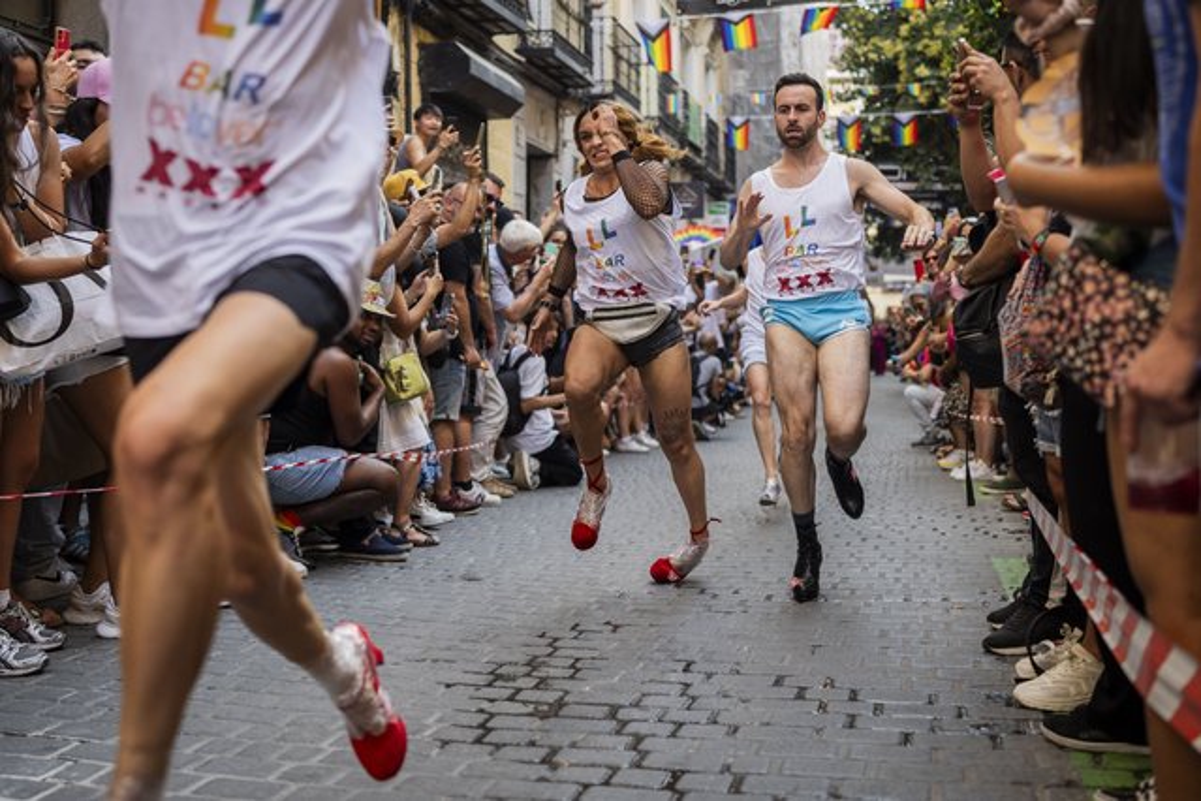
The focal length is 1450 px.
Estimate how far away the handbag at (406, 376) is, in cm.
875.0
